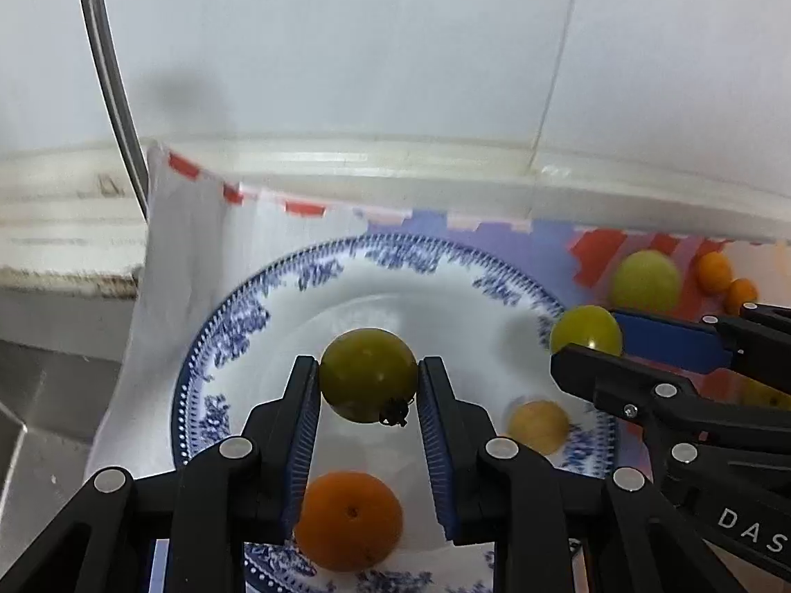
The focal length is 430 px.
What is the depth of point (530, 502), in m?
0.059
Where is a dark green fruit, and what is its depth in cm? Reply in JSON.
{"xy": [366, 370], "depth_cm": 10.6}
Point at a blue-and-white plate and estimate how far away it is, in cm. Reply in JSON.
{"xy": [459, 304], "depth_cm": 24.0}
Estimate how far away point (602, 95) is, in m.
0.233
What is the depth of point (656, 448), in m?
0.084
